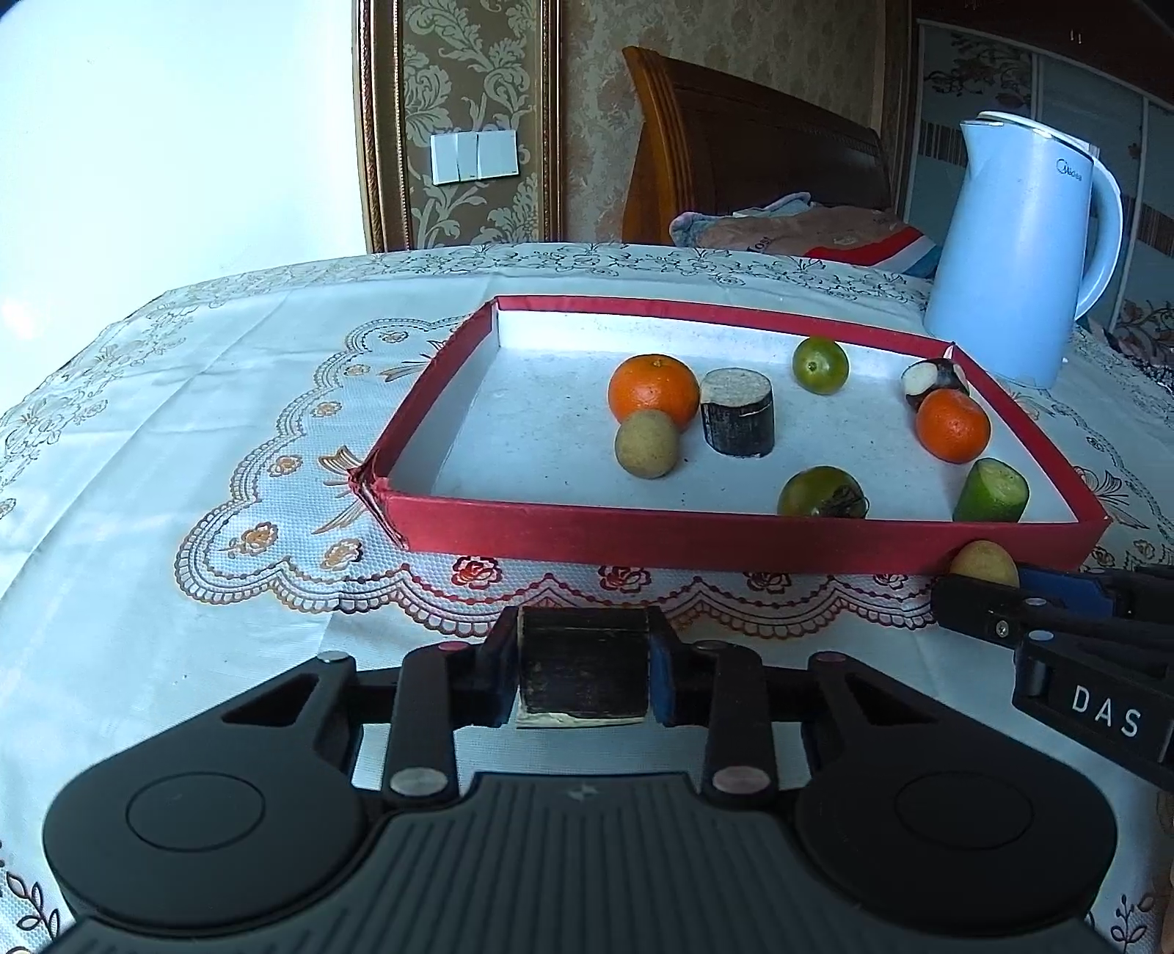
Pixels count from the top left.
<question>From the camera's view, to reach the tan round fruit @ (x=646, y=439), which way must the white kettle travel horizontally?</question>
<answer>left</answer>
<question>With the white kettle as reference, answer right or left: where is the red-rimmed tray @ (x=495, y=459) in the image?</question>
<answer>left</answer>
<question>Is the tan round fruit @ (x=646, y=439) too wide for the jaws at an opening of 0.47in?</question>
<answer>yes</answer>
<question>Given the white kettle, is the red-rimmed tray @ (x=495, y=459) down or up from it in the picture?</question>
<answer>down</answer>
